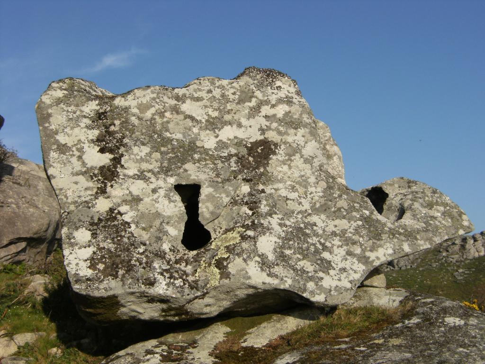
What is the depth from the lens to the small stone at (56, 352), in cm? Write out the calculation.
Edges: (48, 350), (62, 353)
Real size across the view: about 25.8 cm
Size in pixels = sqrt((62 - 48)^2 + (353 - 350)^2) = 14 px
Focal length: about 500 px
Depth = focal length * real size / size in pixels = 500 * 25.8 / 14 = 921.4 cm
